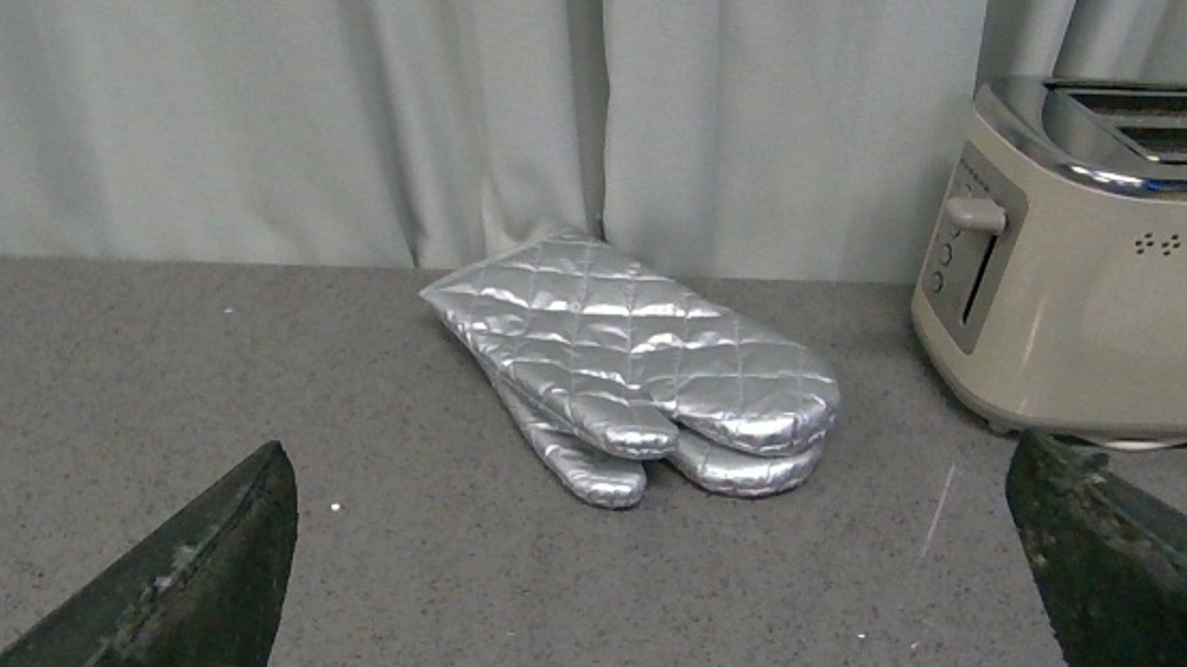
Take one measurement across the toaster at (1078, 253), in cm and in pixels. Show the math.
Actual size ≈ 22.3 cm
Edge pixels: (1078, 84), (1078, 435)
Size in the image = 435 − 84 = 351 px
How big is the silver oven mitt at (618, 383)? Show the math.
Actual size ≈ 27.8 cm
Edge pixels: (431, 286), (803, 479)
Size in the image = √((803 − 431)² + (479 − 286)²) = 419 px
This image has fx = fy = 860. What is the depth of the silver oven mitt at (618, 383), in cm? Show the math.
Distance from the camera = focal length × actual size / size in the image = 860 × 27.8 / 419 = 57.1 cm
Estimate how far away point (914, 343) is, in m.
0.621
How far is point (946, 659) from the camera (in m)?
0.396
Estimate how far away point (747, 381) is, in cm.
50.0
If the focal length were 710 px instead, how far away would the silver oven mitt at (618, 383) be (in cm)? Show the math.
Distance from the camera = focal length × actual size / size in the image = 710 × 27.8 / 419 = 47.1 cm
